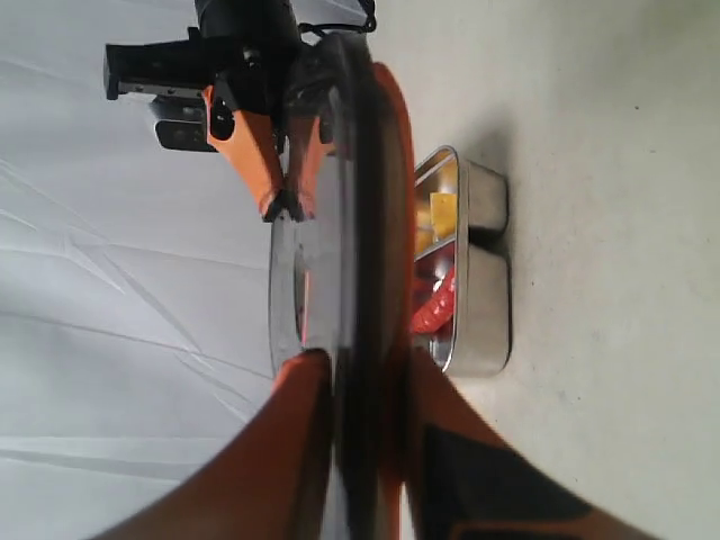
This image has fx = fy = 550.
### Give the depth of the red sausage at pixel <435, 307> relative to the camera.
around 52.9 cm

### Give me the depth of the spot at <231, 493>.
around 6.8 cm

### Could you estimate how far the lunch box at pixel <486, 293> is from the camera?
around 45.4 cm

